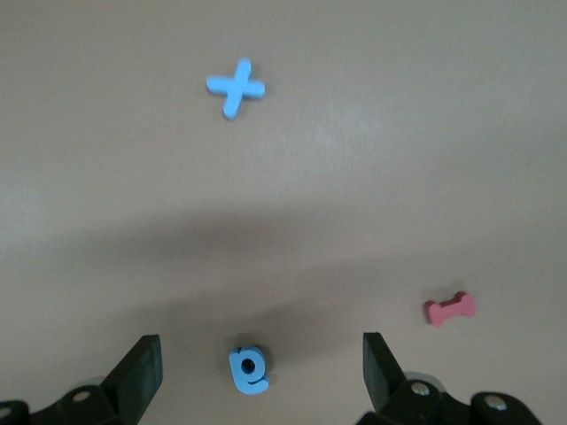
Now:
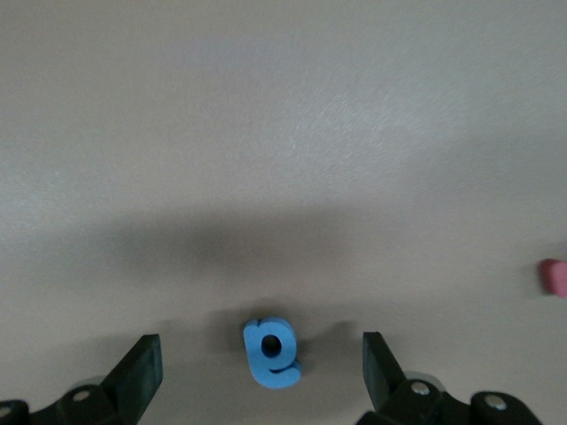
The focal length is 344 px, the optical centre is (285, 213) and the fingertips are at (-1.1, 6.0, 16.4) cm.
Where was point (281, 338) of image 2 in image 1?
[255, 360]
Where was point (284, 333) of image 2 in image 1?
[256, 357]
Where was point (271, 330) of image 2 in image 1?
[248, 355]
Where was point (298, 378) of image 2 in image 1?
[267, 386]
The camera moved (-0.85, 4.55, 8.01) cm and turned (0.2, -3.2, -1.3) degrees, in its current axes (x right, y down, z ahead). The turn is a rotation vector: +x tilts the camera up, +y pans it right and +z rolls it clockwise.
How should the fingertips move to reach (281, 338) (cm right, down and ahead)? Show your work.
Same point in image 1: (255, 360)
Lens distortion: small, but the shift is too small to rely on once the turn is undone
Estimated depth: about 16.3 cm
Right of the camera = (x - centre x) * depth / focal length = (281 - 285) * 16.3 / 344 = -0.2 cm
Down from the camera = (y - centre y) * depth / focal length = (338 - 213) * 16.3 / 344 = 5.9 cm
From the fingertips = (right, down, depth) - fingertips = (-0.2, 5.9, 16.3) - (-1.1, 6.0, 16.4) = (0.9, -0.1, -0.1) cm
Between the fingers? yes
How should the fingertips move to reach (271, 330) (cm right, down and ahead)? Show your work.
Same point in image 1: (248, 355)
Lens distortion: small
With the camera's turn undone = (248, 355) rotated by (-0.2, 3.2, 1.3) degrees = (264, 355)
Shift in y = 355 - 330 = 25 px
Pixels from centre = 355 - 213 = 142 px
Depth = (focal length * move down - pixels from centre * move ahead) / shift = (344 * 4.55 - 142 * 8.01) / 25 = (1565.2 - 1137.42) / 25 = 427.78 / 25 = 17.1 cm
Right of the camera = (x - centre x) * depth / focal length = (271 - 285) * 17.1 / 344 = -0.7 cm
Down from the camera = (y - centre y) * depth / focal length = (330 - 213) * 17.1 / 344 = 5.8 cm
From the fingertips = (right, down, depth) - fingertips = (-0.7, 5.8, 17.1) - (-1.1, 6.0, 16.4) = (0.4, -0.2, 0.7) cm
Between the fingers? maybe
